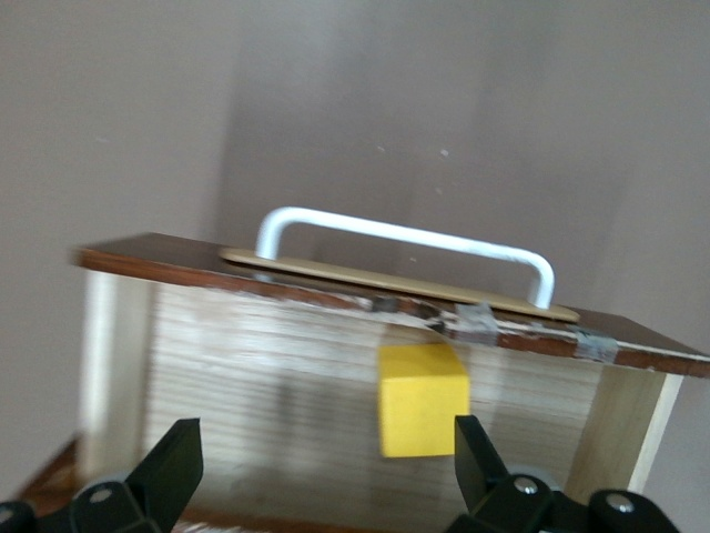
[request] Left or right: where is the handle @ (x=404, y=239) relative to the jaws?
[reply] Measured against the claw, the handle @ (x=404, y=239) lies right.
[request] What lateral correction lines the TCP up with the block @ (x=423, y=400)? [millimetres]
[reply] Measured sideways from the fingers, the position of the block @ (x=423, y=400) is 46 millimetres to the right.
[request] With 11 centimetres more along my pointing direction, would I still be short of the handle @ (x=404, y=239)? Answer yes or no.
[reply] no
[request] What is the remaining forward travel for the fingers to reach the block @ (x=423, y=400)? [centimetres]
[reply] In the gripper's forward direction, the gap from the tips to the block @ (x=423, y=400) measures 6 centimetres.
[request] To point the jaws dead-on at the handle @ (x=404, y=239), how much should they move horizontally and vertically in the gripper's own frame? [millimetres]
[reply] To center the handle @ (x=404, y=239) on the tool axis, the gripper moves 36 millimetres to the right and 67 millimetres up.
